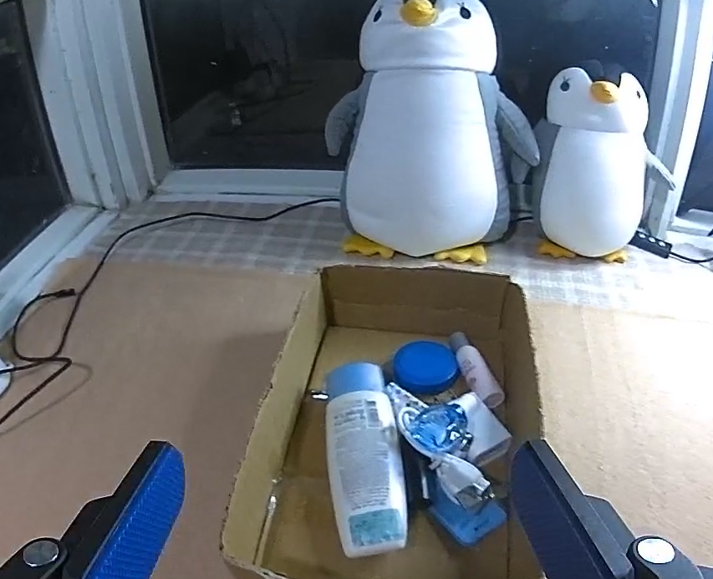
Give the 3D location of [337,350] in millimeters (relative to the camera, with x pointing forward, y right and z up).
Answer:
(424, -16, -50)

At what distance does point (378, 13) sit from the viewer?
443 mm

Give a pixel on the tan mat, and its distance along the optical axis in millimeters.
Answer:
[692, 423], 345 millimeters

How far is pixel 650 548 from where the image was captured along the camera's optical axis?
6.7cm

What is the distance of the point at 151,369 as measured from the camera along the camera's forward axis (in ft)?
1.382

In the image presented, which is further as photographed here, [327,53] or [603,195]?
[327,53]

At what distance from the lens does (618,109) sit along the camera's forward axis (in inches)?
17.02

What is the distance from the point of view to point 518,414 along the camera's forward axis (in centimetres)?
33.3

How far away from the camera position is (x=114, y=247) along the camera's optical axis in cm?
58.7

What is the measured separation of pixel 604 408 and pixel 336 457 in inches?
8.57

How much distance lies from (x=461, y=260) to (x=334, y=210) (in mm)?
183

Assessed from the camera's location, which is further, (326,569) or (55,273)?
(55,273)

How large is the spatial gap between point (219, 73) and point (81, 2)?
0.690 ft

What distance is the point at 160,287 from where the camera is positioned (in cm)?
51.3

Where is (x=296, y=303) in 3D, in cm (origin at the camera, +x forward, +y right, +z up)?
(48.5, -5.7, -1.3)

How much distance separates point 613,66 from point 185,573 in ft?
1.861

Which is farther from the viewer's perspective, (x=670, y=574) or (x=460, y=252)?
(x=460, y=252)

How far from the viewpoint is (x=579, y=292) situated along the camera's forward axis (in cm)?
48.5
